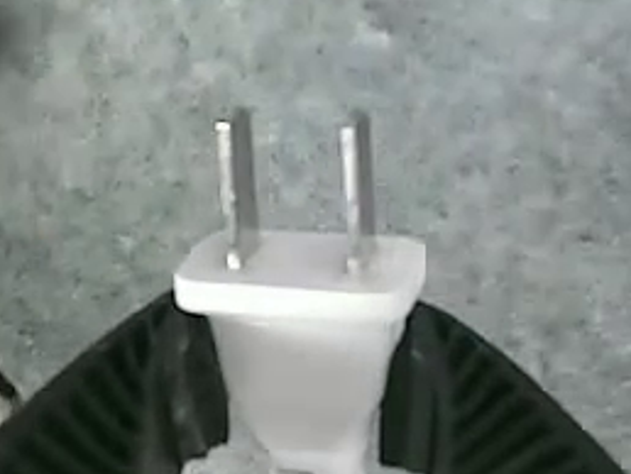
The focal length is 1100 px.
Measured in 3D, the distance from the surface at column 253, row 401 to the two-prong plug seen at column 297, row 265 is 1.6 centimeters.
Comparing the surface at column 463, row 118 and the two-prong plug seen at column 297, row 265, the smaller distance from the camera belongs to the two-prong plug seen at column 297, row 265.
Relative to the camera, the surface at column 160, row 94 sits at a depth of 20.2 centimeters.
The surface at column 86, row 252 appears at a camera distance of 22.0 centimeters.
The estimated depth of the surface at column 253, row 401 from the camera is 12.4 centimeters.
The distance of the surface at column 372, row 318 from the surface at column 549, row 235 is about 10.1 centimeters.
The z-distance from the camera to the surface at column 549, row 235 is 20.9 centimeters.
